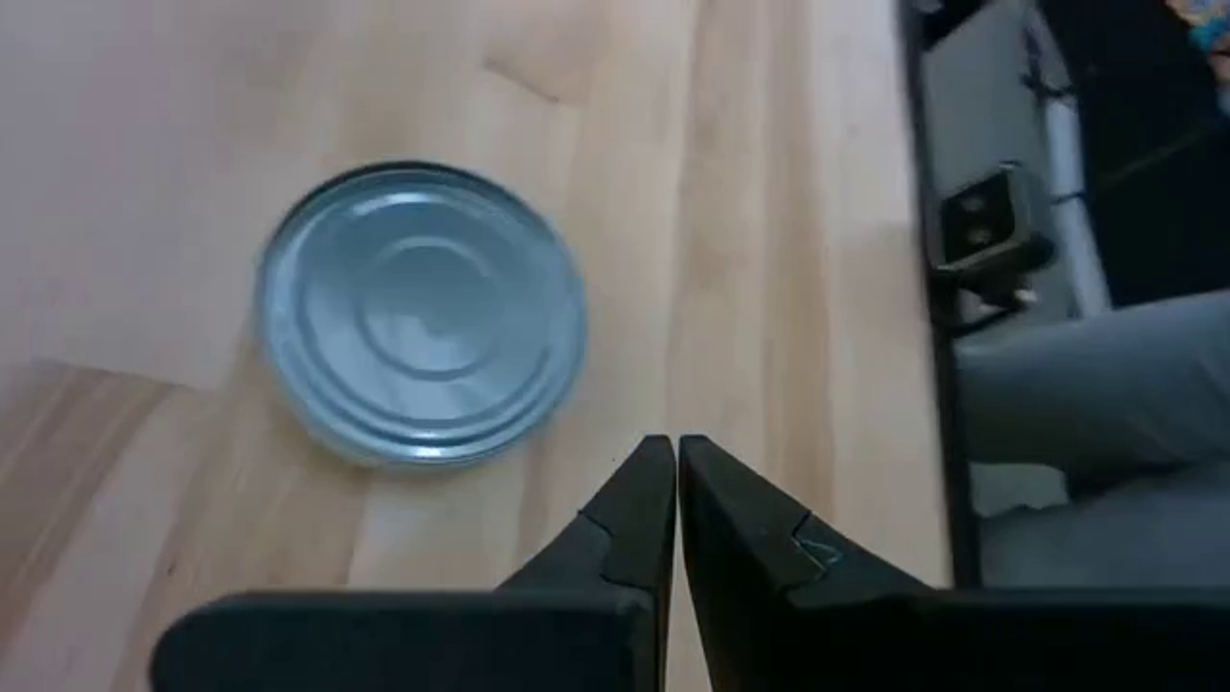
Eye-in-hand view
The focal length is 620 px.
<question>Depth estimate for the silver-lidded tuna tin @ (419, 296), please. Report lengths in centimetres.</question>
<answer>16.7 cm</answer>
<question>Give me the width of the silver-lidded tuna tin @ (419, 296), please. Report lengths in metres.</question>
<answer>0.085 m</answer>
